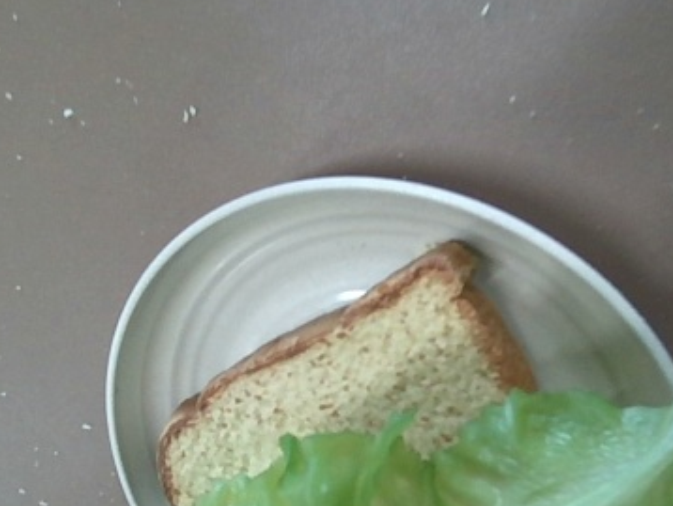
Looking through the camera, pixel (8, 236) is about 11 inches away.
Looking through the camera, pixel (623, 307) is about 7 inches away.
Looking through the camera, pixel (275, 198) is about 8 inches away.
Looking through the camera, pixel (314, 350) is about 9 inches away.
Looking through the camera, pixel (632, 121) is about 8 inches away.
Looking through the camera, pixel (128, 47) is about 10 inches away.
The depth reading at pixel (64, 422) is 12 inches.
